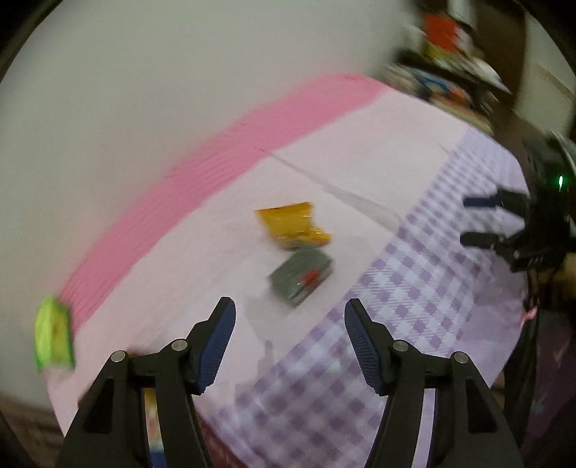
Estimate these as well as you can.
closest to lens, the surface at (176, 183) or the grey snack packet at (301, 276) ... The grey snack packet at (301, 276).
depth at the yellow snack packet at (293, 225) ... 0.25 m.
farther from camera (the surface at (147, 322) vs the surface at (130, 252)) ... The surface at (130, 252).
